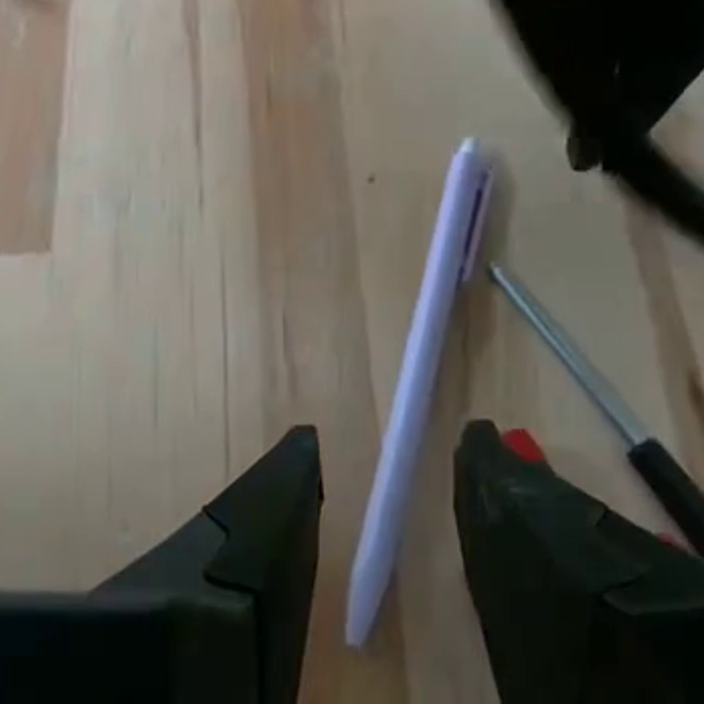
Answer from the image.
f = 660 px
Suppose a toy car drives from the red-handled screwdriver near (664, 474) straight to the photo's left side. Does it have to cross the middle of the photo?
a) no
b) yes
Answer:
b
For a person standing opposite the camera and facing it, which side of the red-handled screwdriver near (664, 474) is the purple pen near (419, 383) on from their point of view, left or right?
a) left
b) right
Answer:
b
